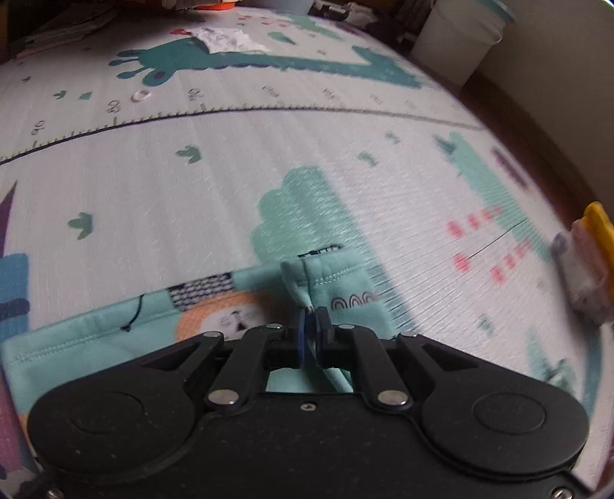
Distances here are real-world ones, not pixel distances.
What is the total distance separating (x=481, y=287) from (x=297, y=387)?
0.718 feet

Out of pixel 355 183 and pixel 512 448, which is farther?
pixel 355 183

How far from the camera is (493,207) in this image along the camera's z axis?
353 millimetres

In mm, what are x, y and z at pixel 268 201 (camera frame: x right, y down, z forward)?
(-30, -39, 222)

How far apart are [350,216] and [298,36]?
1.734ft

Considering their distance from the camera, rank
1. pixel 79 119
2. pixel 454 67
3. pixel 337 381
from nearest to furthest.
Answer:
1. pixel 337 381
2. pixel 79 119
3. pixel 454 67

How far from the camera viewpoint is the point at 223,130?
255mm

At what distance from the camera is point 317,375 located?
0.145m

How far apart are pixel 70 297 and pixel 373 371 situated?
0.582ft

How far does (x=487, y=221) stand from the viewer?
0.323 meters

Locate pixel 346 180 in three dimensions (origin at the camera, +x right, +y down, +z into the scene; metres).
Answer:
(0.038, -0.067, 0.266)

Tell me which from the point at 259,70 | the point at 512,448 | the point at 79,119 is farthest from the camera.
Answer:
the point at 259,70

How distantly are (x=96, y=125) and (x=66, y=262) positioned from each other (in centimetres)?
16.0

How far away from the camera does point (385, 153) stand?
31.9 cm

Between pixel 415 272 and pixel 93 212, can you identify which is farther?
pixel 415 272

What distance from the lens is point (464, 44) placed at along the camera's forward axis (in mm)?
734

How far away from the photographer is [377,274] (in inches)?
8.56

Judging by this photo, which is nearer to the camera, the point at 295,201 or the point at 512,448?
the point at 512,448

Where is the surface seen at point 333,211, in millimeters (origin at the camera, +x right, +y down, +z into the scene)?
(23, -33, 239)

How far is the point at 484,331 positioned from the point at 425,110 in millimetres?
424

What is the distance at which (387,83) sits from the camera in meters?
0.480

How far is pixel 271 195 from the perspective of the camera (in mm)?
226

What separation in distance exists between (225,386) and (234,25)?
2.202 ft
